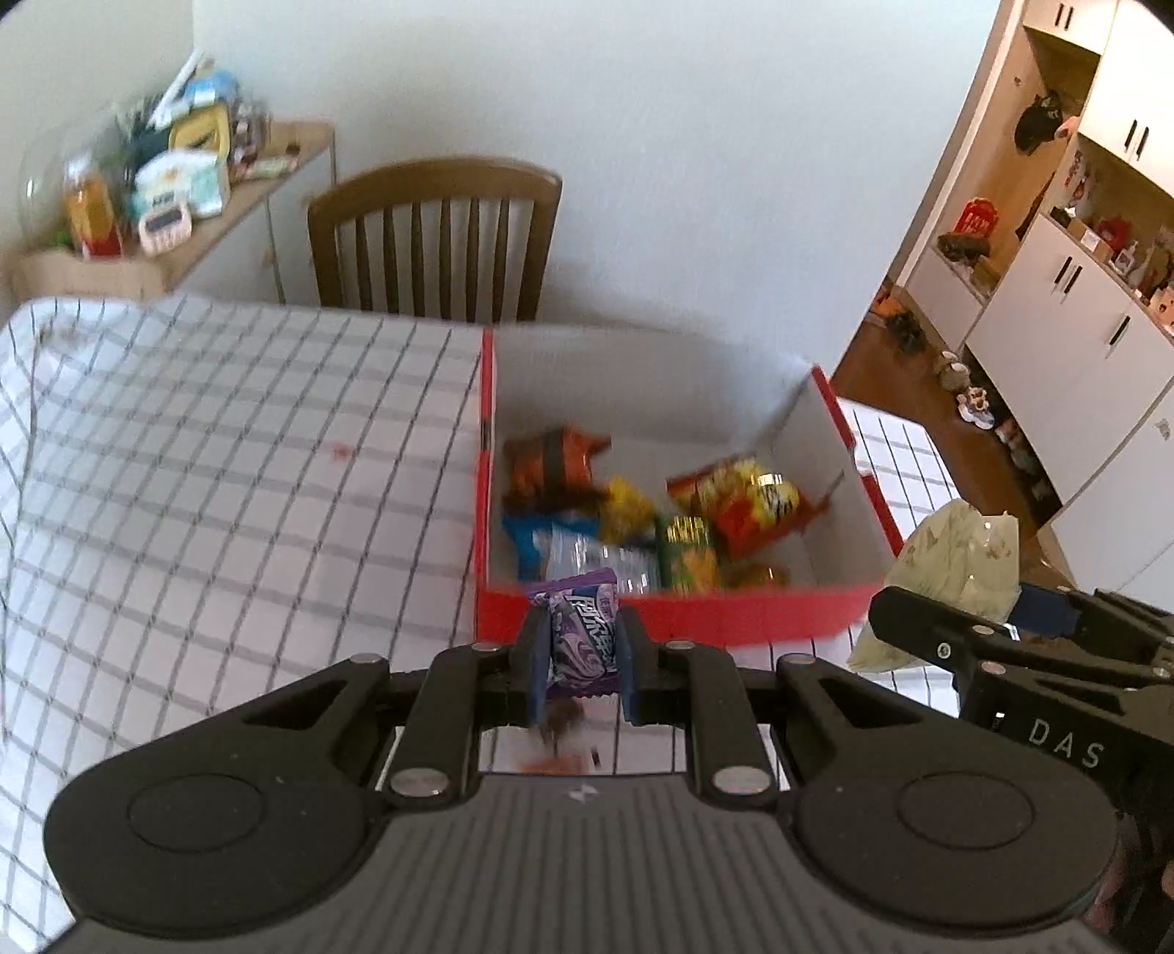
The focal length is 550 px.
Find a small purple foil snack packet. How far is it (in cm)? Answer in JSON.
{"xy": [580, 604], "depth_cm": 14.4}
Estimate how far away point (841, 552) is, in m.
0.388
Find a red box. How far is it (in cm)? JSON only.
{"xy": [679, 402], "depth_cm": 45.8}
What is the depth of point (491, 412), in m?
0.342
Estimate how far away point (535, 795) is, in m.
0.057
